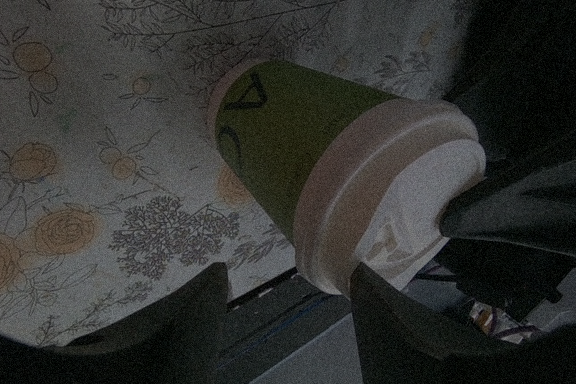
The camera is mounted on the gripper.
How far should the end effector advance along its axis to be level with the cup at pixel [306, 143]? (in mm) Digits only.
28

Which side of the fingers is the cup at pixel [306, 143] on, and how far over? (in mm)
6 to the right

